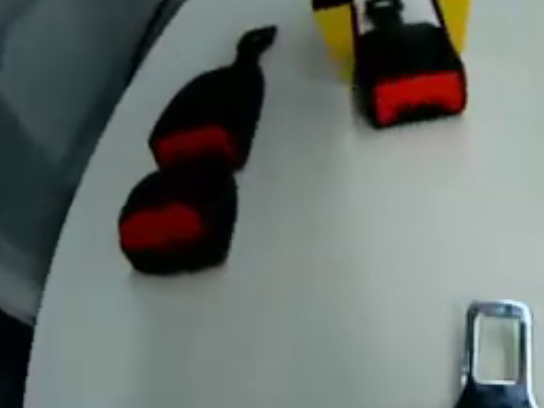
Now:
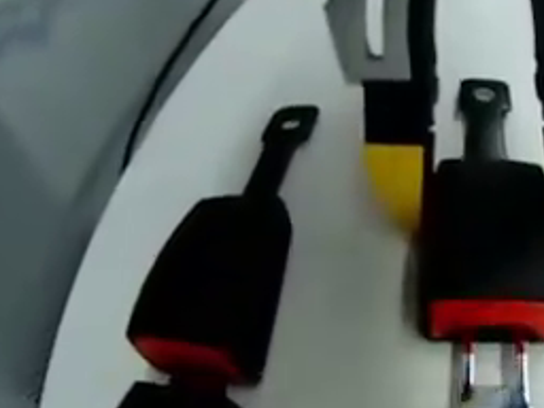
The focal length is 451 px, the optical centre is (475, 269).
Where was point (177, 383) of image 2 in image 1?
[186, 172]
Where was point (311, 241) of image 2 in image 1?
[279, 95]
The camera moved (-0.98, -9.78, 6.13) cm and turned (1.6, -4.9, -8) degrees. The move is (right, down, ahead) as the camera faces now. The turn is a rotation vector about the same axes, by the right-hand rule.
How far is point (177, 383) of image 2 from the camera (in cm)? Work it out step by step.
Same point in image 1: (186, 172)
Lens distortion: too large to triangulate
Depth ≈ 12.8 cm
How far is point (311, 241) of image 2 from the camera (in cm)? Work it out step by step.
Same point in image 1: (279, 95)
Lens distortion: too large to triangulate
Depth ≈ 18.5 cm
